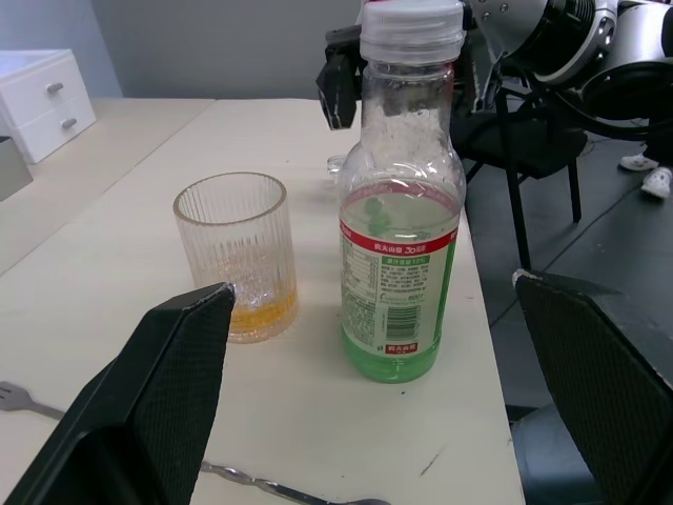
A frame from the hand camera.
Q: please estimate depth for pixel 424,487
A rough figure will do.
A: Its depth is about 8 in.
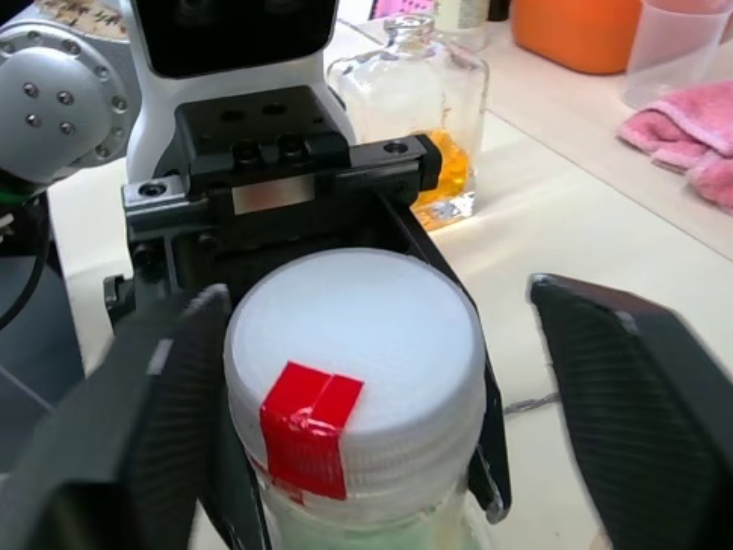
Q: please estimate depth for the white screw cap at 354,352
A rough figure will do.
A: Its depth is about 3 in.
